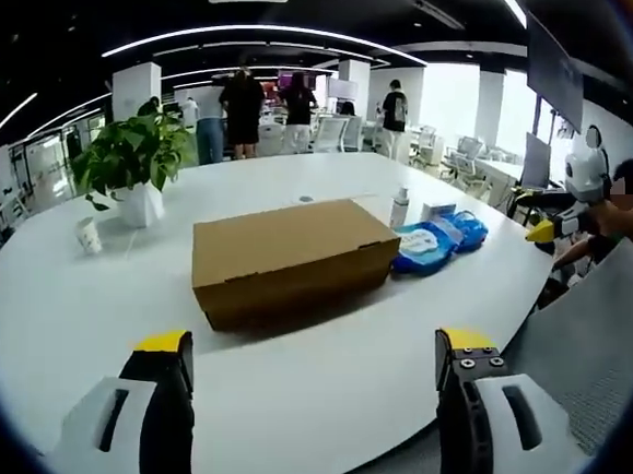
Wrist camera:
Is the spot at pixel (335,138) farther from the camera than the spot at pixel (225,179), or is it the other way around? Answer: spot at pixel (335,138)
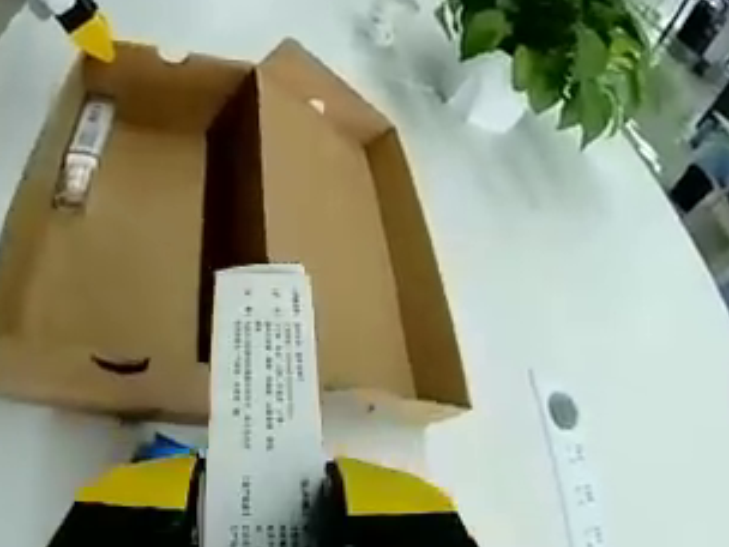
Is the spot at pixel (51,128) farther from the camera than the spot at pixel (497,209), or is it the other way around? Answer: spot at pixel (497,209)
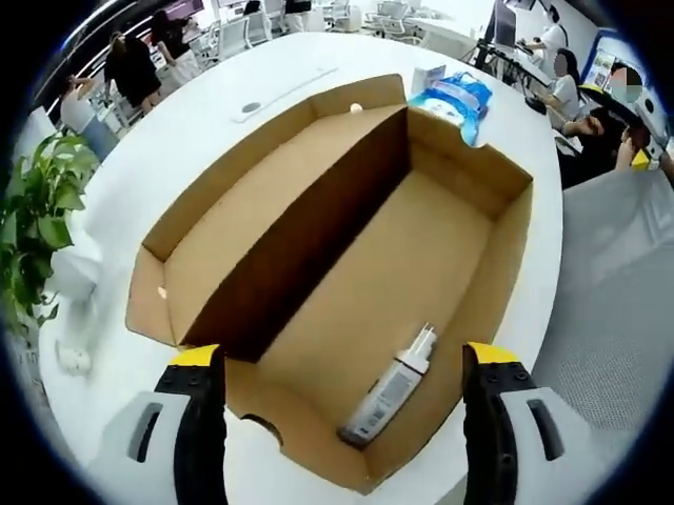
Is the spot at pixel (309,308) farther from the camera than the spot at pixel (265,397), or is it the other way around? Answer: spot at pixel (309,308)
